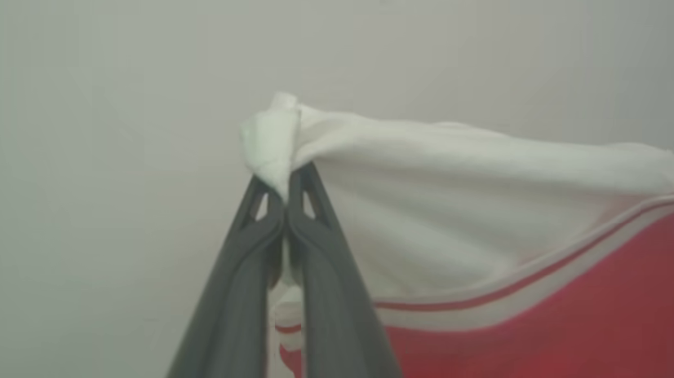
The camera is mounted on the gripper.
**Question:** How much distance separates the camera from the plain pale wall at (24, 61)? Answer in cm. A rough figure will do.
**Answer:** Around 34 centimeters

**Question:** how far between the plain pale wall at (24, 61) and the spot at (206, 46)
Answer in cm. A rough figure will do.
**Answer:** Around 17 centimeters

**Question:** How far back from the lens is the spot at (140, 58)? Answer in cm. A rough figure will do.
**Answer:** Around 37 centimeters

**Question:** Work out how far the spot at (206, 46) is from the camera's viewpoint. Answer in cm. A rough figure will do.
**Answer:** Around 38 centimeters

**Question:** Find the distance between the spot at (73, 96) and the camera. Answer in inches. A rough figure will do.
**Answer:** Around 14 inches

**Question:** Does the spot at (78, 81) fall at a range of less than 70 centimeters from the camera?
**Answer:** Yes

